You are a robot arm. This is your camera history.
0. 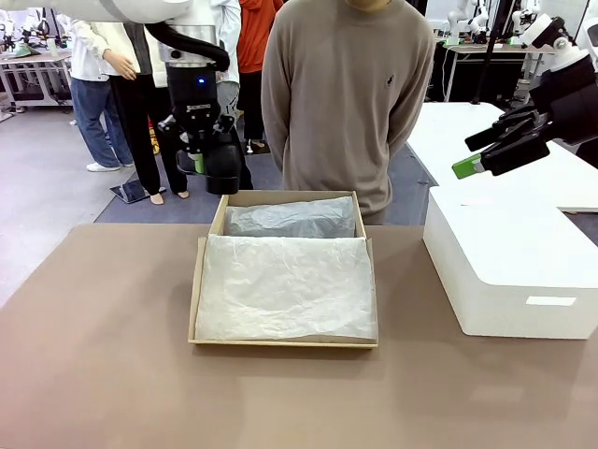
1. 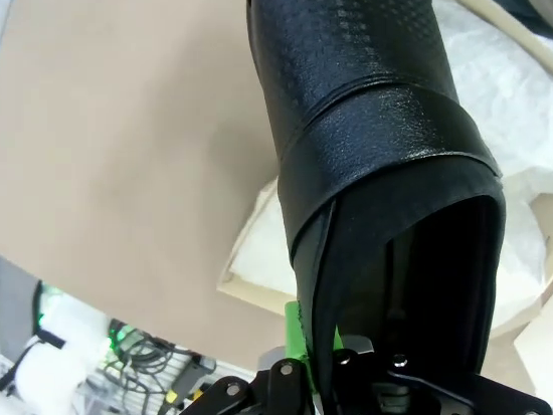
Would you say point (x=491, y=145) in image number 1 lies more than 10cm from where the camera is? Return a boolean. True
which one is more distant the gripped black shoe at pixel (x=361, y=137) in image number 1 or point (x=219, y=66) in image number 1 It would be point (x=219, y=66) in image number 1.
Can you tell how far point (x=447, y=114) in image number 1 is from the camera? I'd say 9.4cm.
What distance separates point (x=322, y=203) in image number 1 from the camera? About 9.2cm.
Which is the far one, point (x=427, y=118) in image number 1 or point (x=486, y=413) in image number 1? Farther: point (x=427, y=118) in image number 1
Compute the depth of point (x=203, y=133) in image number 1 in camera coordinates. About 40.1cm from the camera.
